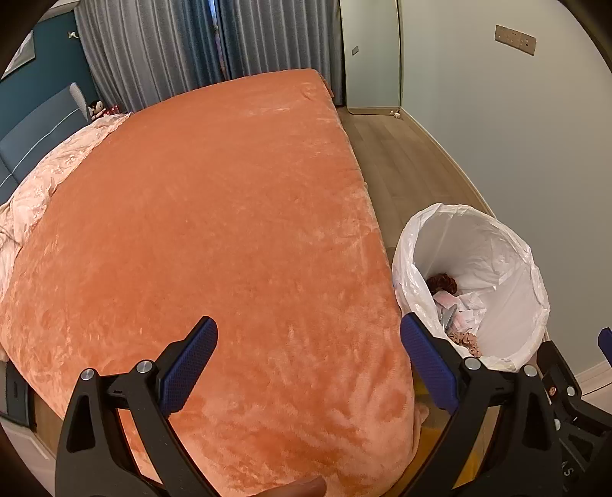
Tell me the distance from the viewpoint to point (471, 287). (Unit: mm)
374mm from the camera.
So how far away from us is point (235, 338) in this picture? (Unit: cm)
Roughly 25.0cm.
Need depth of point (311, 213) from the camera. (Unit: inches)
It's about 14.3in away.
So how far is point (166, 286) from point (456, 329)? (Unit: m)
Approximately 0.495m.
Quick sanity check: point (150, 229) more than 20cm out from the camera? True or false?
true
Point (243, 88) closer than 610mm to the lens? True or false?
false
